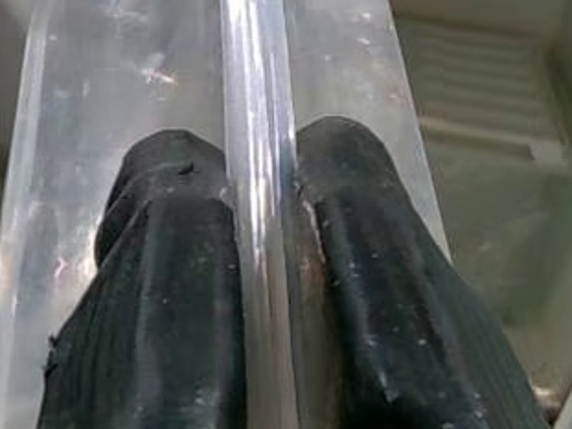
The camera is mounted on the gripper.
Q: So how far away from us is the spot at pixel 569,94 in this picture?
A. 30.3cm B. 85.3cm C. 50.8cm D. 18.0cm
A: B. 85.3cm
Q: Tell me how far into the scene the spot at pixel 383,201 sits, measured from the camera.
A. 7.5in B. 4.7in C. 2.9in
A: C. 2.9in
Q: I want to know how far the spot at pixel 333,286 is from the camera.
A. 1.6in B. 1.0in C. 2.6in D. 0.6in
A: C. 2.6in
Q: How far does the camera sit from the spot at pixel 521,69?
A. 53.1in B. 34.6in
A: B. 34.6in
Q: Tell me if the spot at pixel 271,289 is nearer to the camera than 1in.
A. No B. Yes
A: A. No
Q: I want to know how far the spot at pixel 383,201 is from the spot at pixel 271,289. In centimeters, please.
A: 1.5cm.
